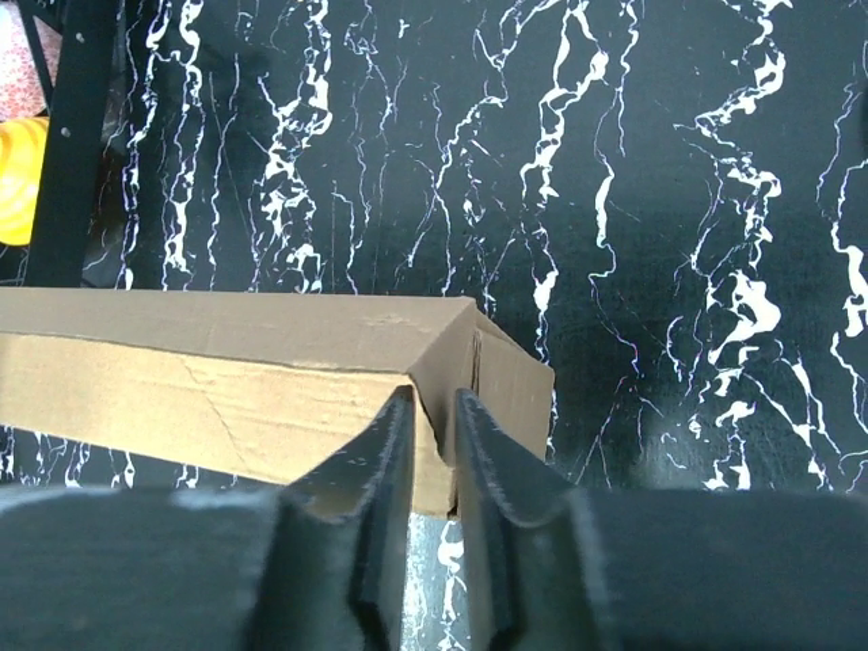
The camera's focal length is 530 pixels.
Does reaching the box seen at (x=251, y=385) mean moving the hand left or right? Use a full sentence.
To bring the tool in line with the box, nudge it left.

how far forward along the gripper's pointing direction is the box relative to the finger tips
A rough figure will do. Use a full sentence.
Only counting the approach direction, the box is forward of the fingertip plane by 2 centimeters.

